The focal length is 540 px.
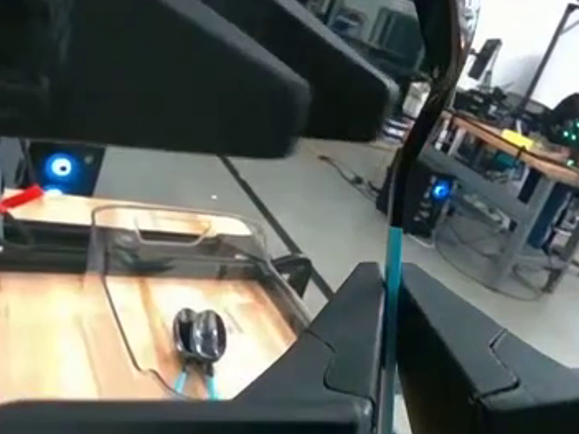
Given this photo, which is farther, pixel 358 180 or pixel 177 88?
pixel 358 180

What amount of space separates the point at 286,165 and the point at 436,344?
422.8 centimetres

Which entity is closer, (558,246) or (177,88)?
(177,88)

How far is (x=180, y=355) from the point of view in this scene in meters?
0.506

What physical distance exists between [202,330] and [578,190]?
3.347 metres

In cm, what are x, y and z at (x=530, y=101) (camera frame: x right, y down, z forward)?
(185.8, -89.0, 393.3)

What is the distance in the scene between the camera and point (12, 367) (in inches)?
17.34

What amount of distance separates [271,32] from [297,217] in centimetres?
323.0

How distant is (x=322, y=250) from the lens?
299.8cm

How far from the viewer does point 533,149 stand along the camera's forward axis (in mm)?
3198

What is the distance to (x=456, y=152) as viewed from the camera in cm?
391.6

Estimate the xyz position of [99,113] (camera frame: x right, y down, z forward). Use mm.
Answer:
(-27, -15, 79)

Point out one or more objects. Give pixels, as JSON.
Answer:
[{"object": "clear bin", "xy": [177, 259]}]

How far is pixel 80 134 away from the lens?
0.081 m

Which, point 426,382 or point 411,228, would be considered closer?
point 426,382

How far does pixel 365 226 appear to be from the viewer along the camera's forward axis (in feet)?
11.630

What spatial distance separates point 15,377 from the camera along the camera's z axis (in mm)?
433

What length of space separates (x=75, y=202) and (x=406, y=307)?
68.6 cm
